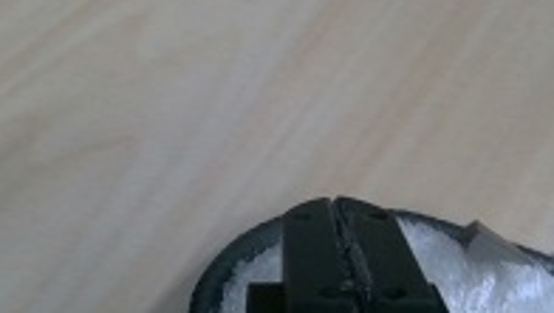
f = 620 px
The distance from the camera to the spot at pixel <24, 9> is 0.16 m.
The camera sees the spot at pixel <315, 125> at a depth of 0.15 m.
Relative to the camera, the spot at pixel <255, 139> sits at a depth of 0.15 m.
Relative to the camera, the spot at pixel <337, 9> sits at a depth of 0.17 m.
